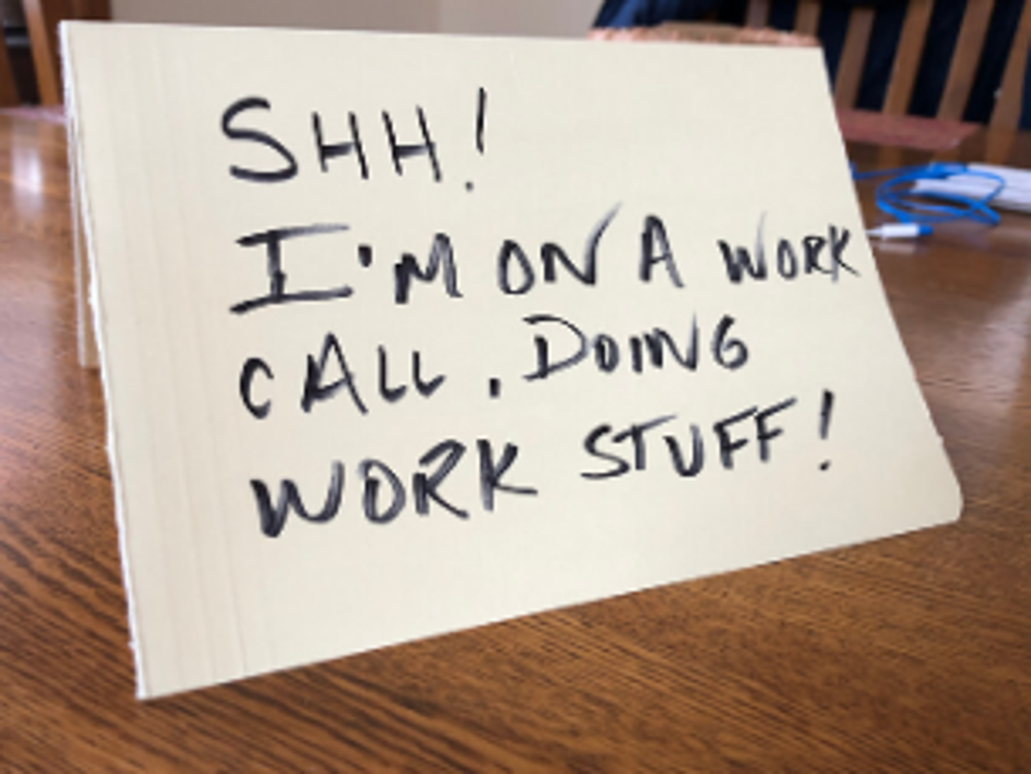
**Give me the range from the camera to the note on table. I need it in meters. Answer in JSON.**
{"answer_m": 0.31}

**Given the chair backrest @ x=968, y=45 and pixel x=194, y=72, return the one closer to the camera. Answer in JSON.**
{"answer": "pixel x=194, y=72"}

**depth of pixel x=596, y=491
I need it in meters. Answer in JSON.**
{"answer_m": 0.31}

